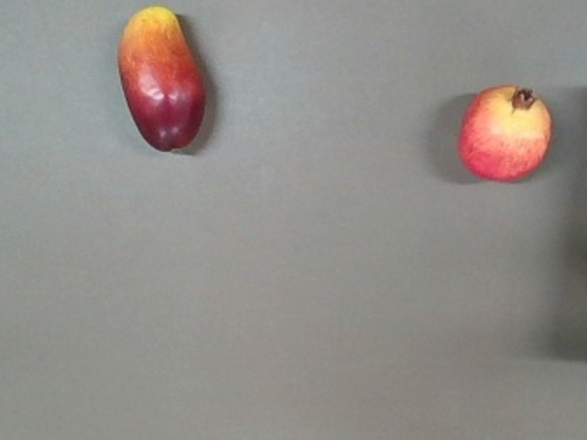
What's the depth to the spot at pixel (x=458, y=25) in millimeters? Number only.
596
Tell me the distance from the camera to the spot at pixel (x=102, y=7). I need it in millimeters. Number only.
637
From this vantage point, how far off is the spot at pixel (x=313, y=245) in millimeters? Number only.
635
